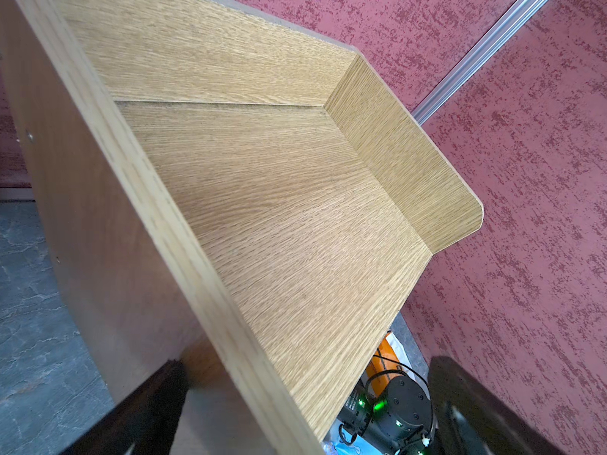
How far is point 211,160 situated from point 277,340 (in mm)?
141

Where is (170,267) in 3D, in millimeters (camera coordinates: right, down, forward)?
(-39, 11, 75)

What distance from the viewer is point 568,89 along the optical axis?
499 mm

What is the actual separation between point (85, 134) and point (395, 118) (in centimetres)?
30.8

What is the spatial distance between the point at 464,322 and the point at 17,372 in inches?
33.90

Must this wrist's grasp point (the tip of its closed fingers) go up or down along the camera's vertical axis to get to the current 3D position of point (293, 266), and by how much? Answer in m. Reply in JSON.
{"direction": "up", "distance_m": 0.021}

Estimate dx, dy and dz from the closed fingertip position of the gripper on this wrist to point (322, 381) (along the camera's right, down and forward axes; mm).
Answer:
(11, 51, 84)

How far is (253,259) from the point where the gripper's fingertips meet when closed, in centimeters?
10.6

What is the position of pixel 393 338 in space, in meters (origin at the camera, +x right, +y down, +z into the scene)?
(0.213, 0.246, 0.601)

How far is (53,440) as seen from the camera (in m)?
0.301

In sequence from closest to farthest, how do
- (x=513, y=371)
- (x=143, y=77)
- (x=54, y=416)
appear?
1. (x=143, y=77)
2. (x=54, y=416)
3. (x=513, y=371)

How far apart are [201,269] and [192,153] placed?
151 millimetres

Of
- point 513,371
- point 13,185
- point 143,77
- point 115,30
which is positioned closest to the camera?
point 115,30

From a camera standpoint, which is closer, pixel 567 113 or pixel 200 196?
pixel 200 196

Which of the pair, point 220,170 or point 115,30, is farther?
point 220,170

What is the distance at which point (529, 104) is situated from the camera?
1.781ft

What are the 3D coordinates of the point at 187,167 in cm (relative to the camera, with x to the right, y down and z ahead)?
(-8.8, -4.3, 19.6)

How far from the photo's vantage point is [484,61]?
591 millimetres

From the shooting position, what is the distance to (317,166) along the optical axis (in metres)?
0.284

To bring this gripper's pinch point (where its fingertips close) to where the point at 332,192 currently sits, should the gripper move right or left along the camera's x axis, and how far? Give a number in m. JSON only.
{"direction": "right", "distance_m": 0.029}

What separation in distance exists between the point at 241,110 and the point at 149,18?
101 mm

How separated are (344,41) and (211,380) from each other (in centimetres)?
50.1

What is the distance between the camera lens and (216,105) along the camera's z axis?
236mm

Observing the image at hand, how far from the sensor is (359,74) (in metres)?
0.319

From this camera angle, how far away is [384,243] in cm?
28.4

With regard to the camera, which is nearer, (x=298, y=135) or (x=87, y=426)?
(x=298, y=135)

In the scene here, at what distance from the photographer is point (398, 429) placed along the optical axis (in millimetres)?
339
